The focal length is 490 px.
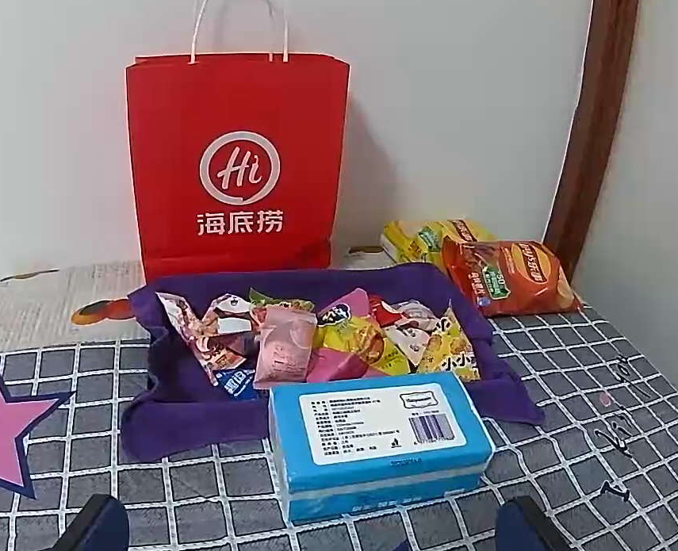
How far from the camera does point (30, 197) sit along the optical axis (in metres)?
0.54

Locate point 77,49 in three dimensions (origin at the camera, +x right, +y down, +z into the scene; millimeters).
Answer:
(-301, -287, 480)

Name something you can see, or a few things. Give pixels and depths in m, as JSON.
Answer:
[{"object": "purple cloth tray", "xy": [193, 411], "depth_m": 0.361}, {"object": "blue tissue box", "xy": [376, 441], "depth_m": 0.326}, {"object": "red paper bag", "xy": [236, 164], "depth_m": 0.502}, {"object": "yellow bag", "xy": [427, 235], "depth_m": 0.654}, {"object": "orange chip bag", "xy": [511, 280], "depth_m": 0.595}]

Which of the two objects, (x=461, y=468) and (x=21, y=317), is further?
(x=21, y=317)

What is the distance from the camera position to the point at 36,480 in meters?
0.31

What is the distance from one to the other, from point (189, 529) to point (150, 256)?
1.067 ft

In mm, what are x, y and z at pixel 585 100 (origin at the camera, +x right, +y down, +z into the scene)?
(422, -320, 731)

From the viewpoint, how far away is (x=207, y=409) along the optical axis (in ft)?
1.19

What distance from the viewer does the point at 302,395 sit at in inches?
14.04

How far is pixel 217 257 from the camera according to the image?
553mm

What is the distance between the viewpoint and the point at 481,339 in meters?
0.49

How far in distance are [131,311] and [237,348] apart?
6.72 inches

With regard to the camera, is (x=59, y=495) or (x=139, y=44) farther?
(x=139, y=44)

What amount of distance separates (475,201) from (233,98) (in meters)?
0.46

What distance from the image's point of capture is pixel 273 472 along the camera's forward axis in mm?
356

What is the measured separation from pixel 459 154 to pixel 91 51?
0.54 m

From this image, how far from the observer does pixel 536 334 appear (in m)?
0.57

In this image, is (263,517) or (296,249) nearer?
(263,517)
